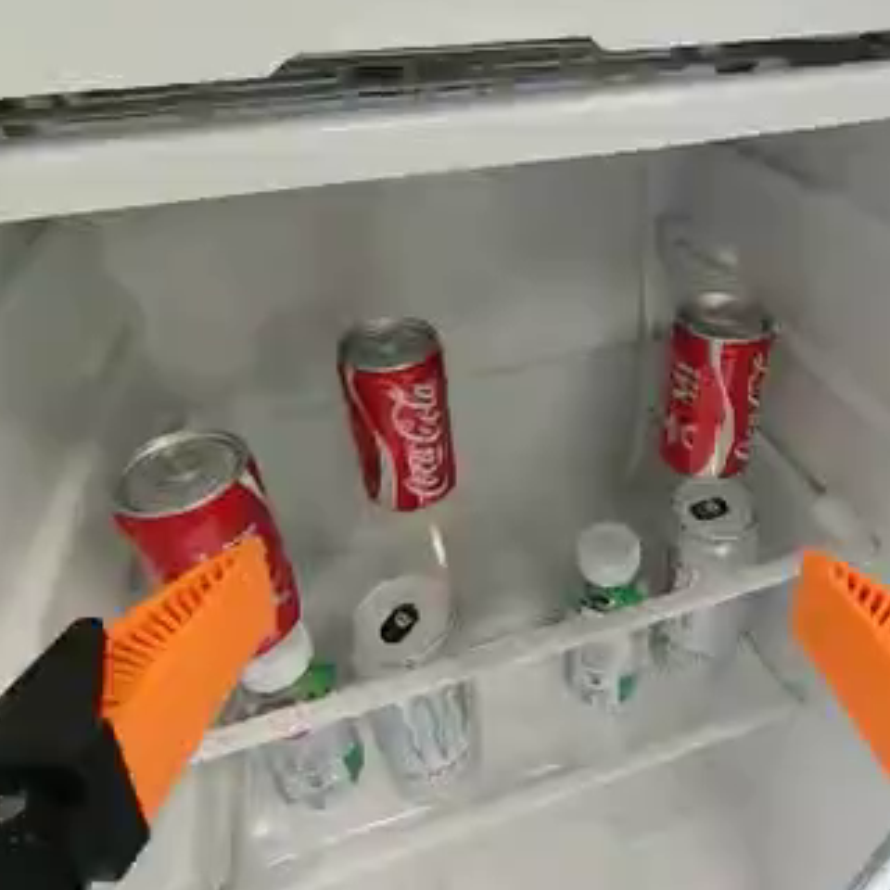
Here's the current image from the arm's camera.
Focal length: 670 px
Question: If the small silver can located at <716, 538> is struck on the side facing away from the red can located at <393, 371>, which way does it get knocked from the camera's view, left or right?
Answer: left

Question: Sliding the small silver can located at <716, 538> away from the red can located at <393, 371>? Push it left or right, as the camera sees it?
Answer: right

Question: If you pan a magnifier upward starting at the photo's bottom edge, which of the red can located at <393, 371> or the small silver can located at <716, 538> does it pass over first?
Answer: the small silver can

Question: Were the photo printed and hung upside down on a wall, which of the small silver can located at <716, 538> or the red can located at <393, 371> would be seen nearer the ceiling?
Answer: the small silver can

